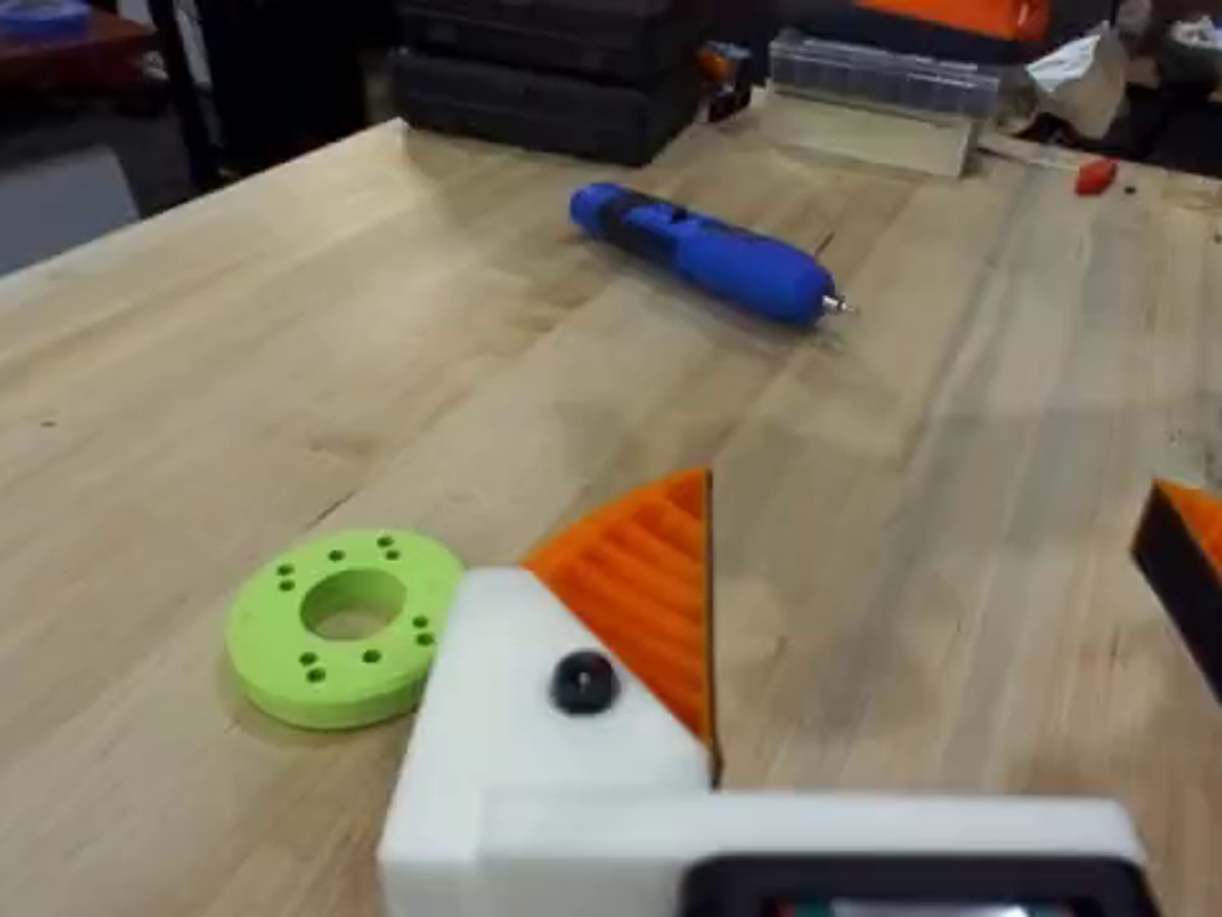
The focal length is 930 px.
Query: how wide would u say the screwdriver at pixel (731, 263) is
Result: 4.3 centimetres
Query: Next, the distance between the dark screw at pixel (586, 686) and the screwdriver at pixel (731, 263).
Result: 47.3 centimetres
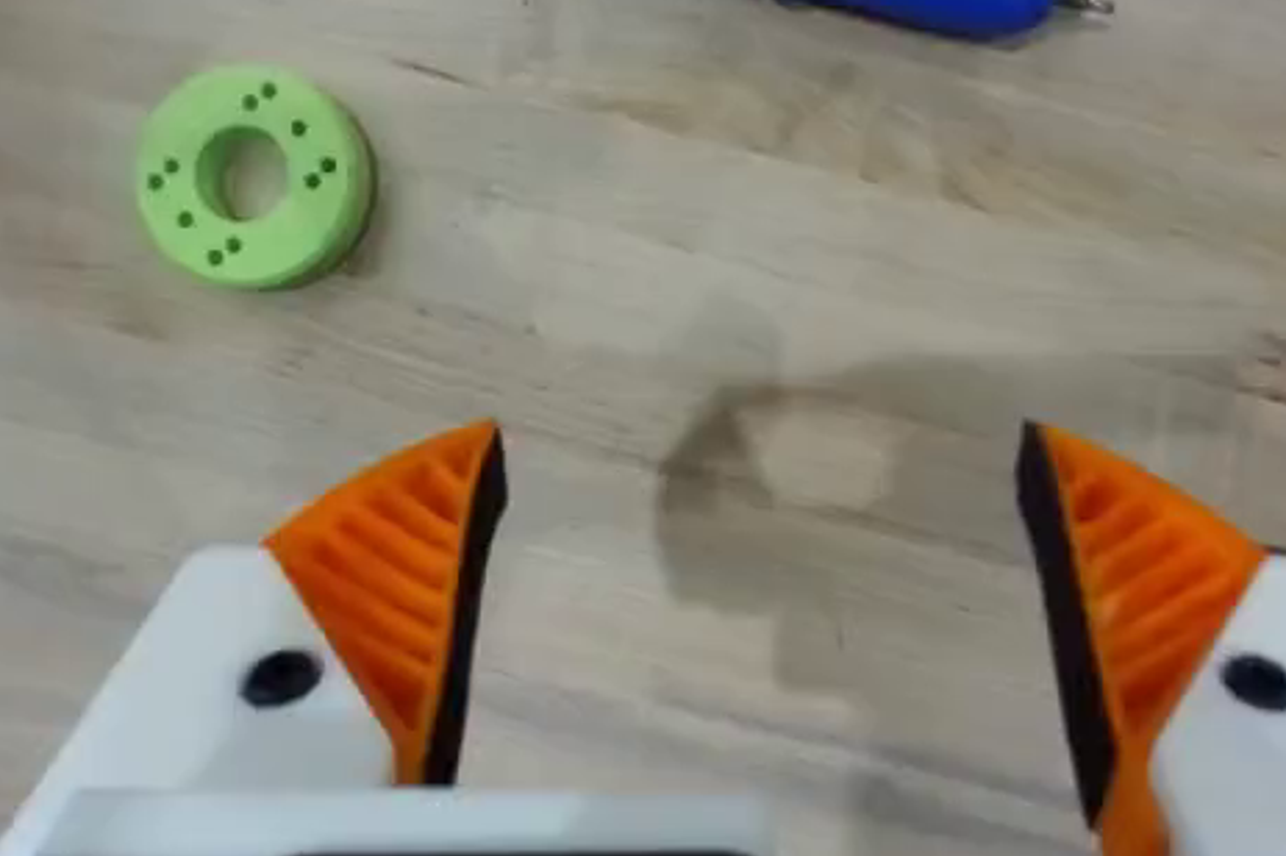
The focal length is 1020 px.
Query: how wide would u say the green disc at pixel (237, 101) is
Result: 9.1 centimetres
